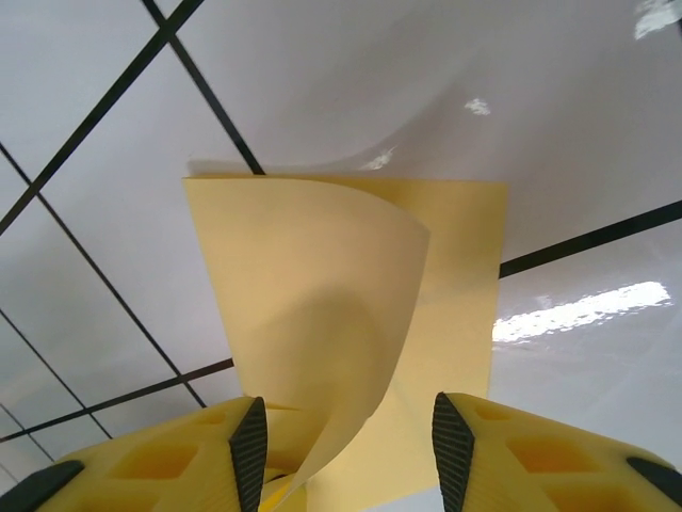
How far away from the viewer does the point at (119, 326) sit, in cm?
The depth is 19.0 centimeters.

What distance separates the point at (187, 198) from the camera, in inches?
Somewhere near 5.5 inches.

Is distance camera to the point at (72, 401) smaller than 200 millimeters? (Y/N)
N

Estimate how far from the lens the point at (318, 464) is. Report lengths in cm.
Roughly 16.0 centimeters from the viewpoint.

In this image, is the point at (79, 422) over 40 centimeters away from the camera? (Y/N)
N

